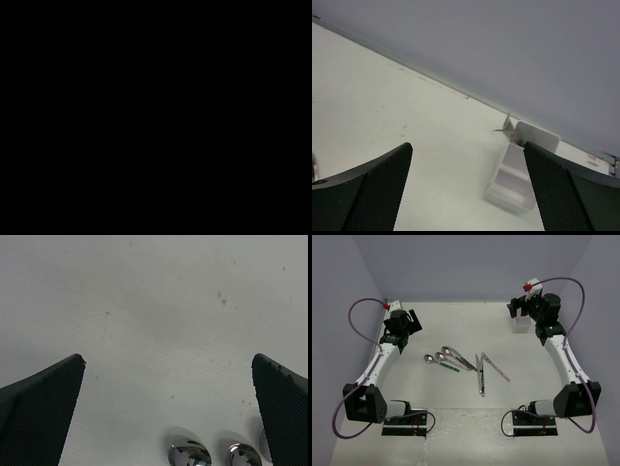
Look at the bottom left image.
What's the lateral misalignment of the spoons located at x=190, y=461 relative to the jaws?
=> 1.9 cm to the right
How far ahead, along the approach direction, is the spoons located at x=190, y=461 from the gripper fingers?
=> 1.0 cm
